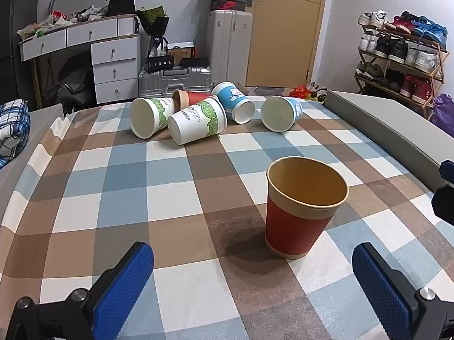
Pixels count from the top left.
A ruler laid along the red paper cup would read about ninety-four millimetres.
Looking at the grey padded bench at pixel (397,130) and the red paper cup, the camera sits closer to the red paper cup.
From the look of it, the checked tablecloth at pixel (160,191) is two hundred seventy-seven millimetres from the camera.
